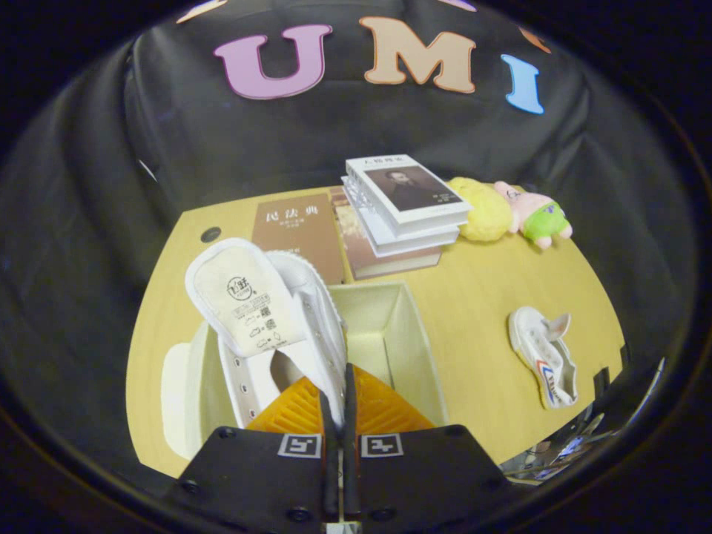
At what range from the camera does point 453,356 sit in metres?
0.336

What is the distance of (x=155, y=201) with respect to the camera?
0.646 meters

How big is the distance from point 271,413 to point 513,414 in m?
0.395

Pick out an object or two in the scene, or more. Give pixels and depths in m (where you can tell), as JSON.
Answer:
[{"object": "pink-and-green plush toy", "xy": [538, 215], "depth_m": 0.466}, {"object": "brown book", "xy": [297, 233], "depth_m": 0.457}, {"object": "high-top shoe", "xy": [278, 319]}, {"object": "pale yellow wooden tabletop", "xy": [493, 297], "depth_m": 0.415}, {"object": "box lid", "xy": [178, 400]}, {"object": "yellow plush toy", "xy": [482, 211], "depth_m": 0.444}]

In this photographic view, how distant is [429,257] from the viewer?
430mm

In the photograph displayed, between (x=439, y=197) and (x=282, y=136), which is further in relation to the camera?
(x=282, y=136)

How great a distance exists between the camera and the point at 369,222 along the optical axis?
1.401ft

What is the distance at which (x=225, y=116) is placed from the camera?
1.632 feet

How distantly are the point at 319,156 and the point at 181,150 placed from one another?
0.467 metres

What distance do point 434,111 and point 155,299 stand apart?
0.944 meters

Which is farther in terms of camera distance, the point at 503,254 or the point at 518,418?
the point at 503,254

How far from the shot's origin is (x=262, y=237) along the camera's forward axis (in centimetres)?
45.4

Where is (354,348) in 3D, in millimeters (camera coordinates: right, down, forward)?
(-1, 135, 331)

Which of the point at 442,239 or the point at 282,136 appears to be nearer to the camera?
the point at 442,239

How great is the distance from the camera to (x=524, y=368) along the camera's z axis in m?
0.311

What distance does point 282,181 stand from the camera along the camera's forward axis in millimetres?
746

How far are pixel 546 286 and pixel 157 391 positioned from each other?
0.829 m

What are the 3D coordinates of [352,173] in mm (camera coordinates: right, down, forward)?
(-5, -248, 523)
